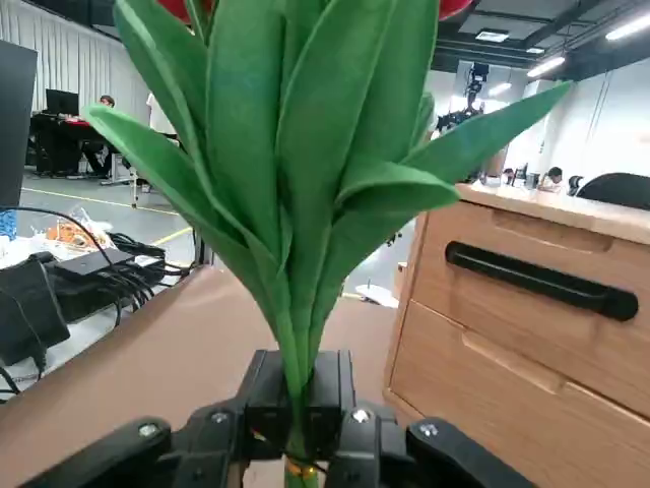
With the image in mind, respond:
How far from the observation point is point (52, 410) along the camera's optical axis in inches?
18.50

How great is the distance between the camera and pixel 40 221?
11.057ft

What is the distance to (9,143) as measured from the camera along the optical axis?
28.05 inches

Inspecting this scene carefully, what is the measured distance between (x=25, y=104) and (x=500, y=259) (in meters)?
0.870

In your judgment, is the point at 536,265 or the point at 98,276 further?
the point at 98,276

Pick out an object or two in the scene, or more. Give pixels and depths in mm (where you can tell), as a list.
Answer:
- leaves [295, 184]
- dark handle bar [537, 282]: 383 mm

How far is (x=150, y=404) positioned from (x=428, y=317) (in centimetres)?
37.9

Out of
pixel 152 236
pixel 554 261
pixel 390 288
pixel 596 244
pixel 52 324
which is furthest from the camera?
pixel 152 236

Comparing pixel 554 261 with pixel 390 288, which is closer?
pixel 554 261

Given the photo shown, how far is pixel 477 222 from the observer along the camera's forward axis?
1.519ft

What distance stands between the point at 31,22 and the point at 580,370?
7129 mm

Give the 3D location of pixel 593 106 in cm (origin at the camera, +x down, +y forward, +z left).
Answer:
(-201.4, 552.2, -376.6)

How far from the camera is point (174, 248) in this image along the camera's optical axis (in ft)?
11.184

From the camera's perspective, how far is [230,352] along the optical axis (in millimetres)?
645

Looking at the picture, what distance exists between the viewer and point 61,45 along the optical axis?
5425 mm

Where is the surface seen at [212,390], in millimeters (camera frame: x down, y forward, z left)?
(199, 547, 161)

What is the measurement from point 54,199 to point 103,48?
2736 mm

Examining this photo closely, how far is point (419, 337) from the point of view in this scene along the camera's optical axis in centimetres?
54.0
